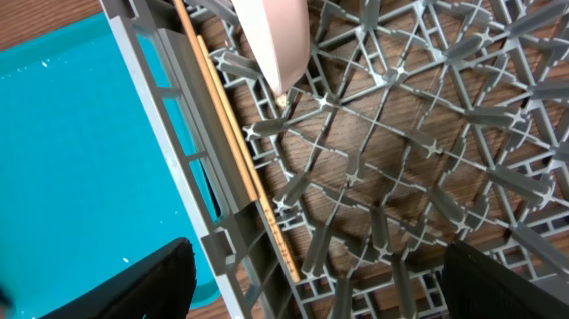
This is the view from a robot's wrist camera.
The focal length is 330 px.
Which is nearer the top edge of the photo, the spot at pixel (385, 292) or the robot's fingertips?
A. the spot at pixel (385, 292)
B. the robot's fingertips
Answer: B. the robot's fingertips
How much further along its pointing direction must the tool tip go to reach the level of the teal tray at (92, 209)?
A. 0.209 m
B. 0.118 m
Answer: A. 0.209 m
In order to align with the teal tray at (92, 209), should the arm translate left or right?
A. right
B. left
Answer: B. left
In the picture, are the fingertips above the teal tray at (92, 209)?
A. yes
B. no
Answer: B. no
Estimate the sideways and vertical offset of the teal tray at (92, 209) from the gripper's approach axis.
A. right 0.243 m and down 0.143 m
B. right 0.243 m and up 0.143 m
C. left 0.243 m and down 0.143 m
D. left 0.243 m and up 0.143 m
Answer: C. left 0.243 m and down 0.143 m
